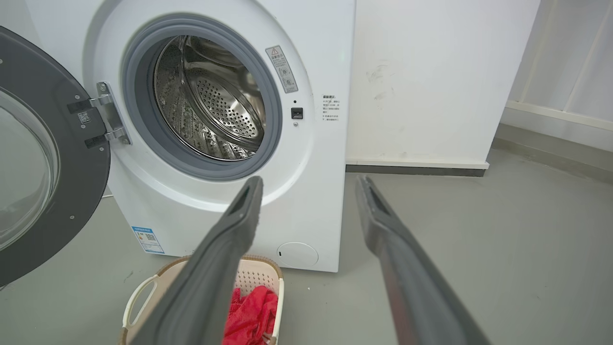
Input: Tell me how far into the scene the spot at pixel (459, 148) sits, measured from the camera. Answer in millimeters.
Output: 1053 millimeters
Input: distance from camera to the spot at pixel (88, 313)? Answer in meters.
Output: 0.609 meters
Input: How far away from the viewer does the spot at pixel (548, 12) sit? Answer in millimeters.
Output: 1012 millimeters
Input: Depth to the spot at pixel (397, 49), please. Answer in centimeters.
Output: 88.8 centimeters
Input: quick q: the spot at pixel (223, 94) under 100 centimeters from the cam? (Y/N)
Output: Y
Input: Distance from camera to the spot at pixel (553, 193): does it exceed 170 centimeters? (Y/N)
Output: N
